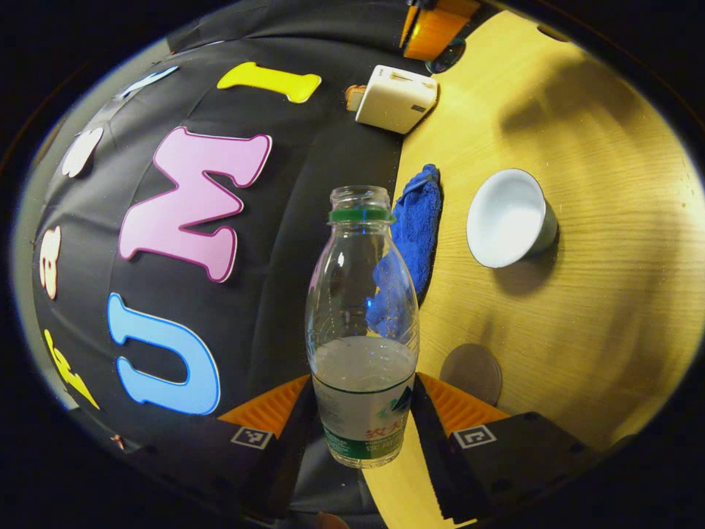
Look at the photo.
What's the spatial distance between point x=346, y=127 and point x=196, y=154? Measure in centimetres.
36.3 centimetres
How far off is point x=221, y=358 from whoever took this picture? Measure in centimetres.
39.5 centimetres
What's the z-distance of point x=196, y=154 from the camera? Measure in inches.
14.7 inches
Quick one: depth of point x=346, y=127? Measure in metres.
0.498 metres
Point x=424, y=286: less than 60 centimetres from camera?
yes
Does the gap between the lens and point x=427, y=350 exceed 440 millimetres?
no
